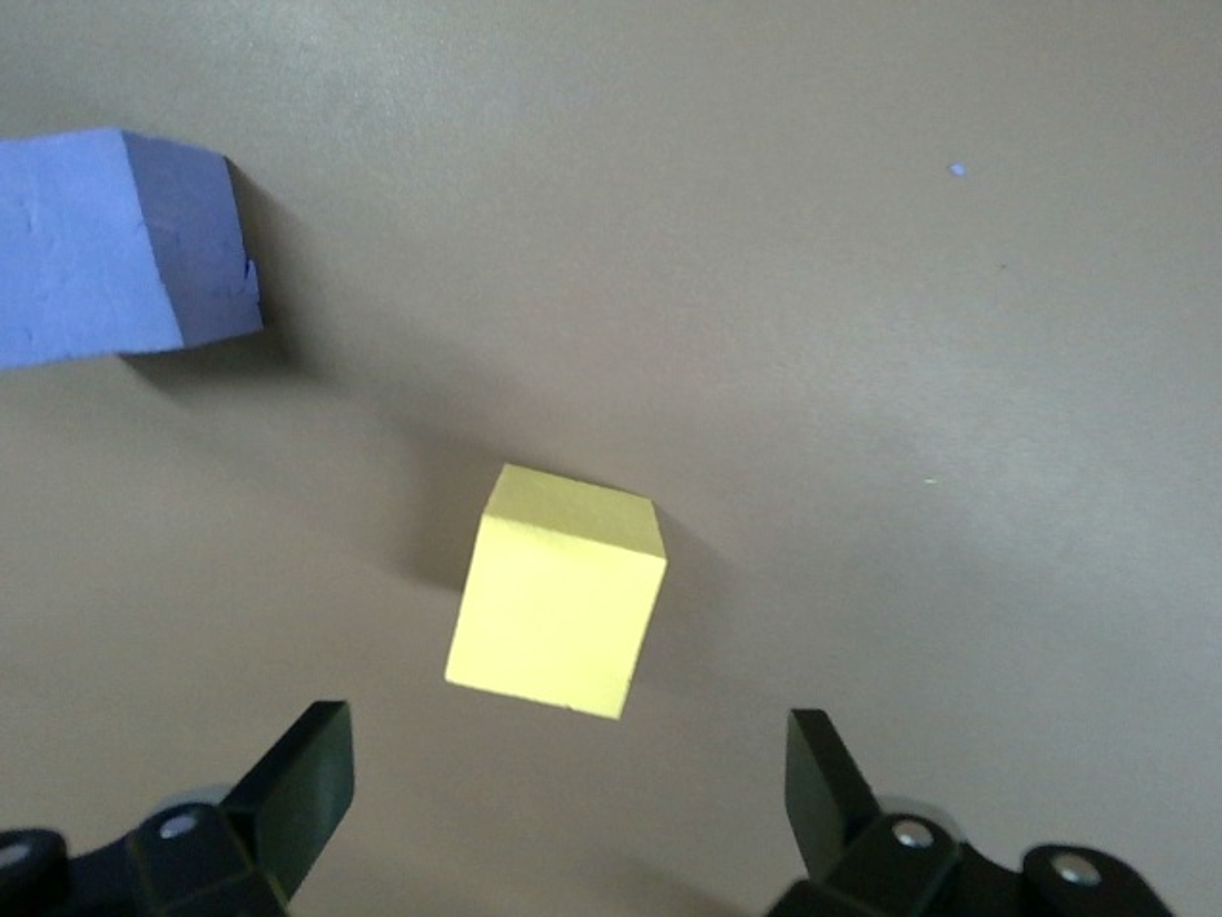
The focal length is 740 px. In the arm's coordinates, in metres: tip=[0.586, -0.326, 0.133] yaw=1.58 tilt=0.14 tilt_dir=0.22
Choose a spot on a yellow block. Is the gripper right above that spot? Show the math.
Yellow block: at (569, 554)
Where the gripper would land: (577, 607)
Error right in the image ~ -0.002 m
Error up in the image ~ 0.018 m
Image right, in the arm's axes = (cos(yaw), sin(yaw)) = (cos(1.58), sin(1.58)) = (-0.009, 1.000)
Image up, in the arm's axes = (-sin(yaw), cos(yaw)) = (-1.000, -0.009)
Move = error right * image right + error up * image up = -0.002 * (-0.009, 1.000) + 0.018 * (-1.000, -0.009) = (-0.018, -0.002) m
Target = tip + move = (0.586, -0.326) + (-0.018, -0.002) = (0.568, -0.328) m
Distance to move = sqrt((-0.018)**2 + (-0.002)**2) = 0.018 m
Lined up (within 0.02 m)? 0.018 < 0.02, so yes
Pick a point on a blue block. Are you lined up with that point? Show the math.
Blue block: at (121, 234)
Where the gripper would land: (577, 607)
Error right in the image ~ -0.128 m
Error up in the image ~ 0.118 m
Image right, in the arm's axes = (cos(yaw), sin(yaw)) = (cos(1.58), sin(1.58)) = (-0.009, 1.000)
Image up, in the arm's axes = (-sin(yaw), cos(yaw)) = (-1.000, -0.009)
Move = error right * image right + error up * image up = -0.128 * (-0.009, 1.000) + 0.118 * (-1.000, -0.009) = (-0.117, -0.129) m
Target = tip + move = (0.586, -0.326) + (-0.117, -0.129) = (0.469, -0.455) m
Distance to move = sqrt((-0.117)**2 + (-0.129)**2) = 0.174 m
Lined up (within 0.02 m)? 0.174 >= 0.02, so no
